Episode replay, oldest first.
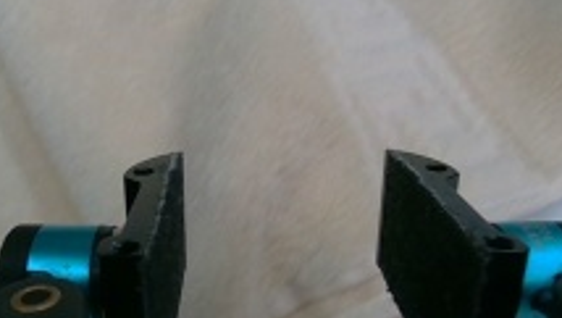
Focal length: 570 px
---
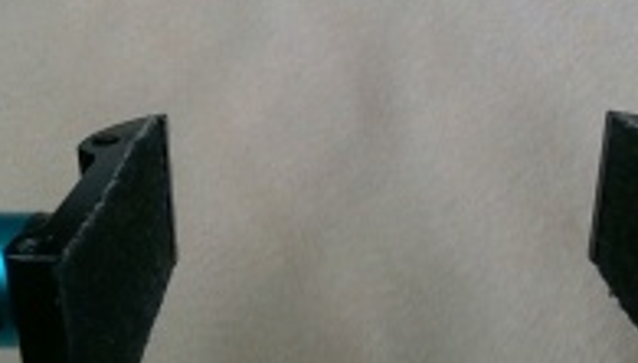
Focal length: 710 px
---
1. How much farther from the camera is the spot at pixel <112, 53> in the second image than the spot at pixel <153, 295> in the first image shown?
13.1 cm.
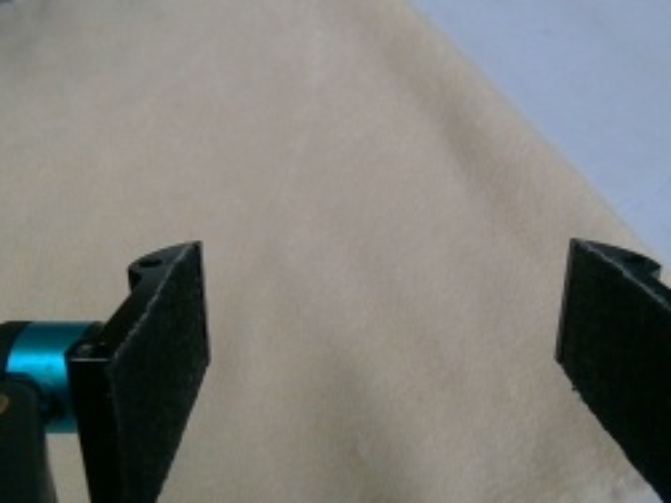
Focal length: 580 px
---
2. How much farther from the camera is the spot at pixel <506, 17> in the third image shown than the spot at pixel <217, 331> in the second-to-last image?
14.7 cm.
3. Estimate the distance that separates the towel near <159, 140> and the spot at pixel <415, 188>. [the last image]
12.1 cm.
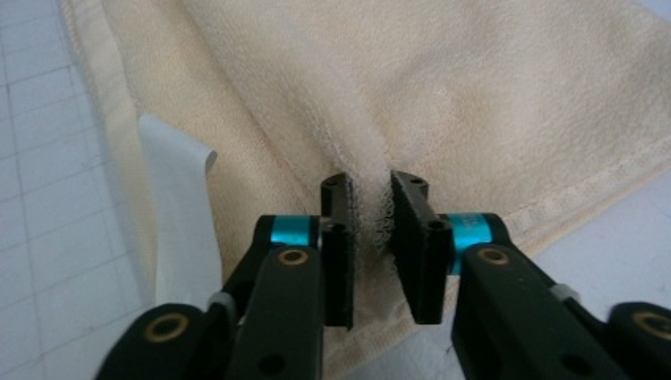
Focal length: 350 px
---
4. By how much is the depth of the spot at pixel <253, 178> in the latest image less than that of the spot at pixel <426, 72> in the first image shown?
7.8 cm.
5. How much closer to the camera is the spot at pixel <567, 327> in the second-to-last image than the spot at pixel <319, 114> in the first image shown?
7.5 cm.
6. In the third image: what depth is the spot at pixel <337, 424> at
19.4 cm.
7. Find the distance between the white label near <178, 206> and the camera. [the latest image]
9.6 cm.
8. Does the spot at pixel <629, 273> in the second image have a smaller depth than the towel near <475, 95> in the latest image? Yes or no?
Yes.
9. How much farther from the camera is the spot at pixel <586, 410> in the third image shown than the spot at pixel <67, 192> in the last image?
7.3 cm.
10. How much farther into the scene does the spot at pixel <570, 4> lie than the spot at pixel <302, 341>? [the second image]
3.8 cm.
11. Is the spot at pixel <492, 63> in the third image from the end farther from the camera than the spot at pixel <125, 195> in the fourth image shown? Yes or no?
Yes.
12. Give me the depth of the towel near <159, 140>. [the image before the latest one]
26.9 cm.
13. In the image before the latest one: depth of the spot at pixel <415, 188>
24.8 cm.
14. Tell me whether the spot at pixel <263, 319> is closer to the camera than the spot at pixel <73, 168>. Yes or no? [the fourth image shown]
Yes.
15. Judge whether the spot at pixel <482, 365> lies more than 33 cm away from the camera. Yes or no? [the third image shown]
No.
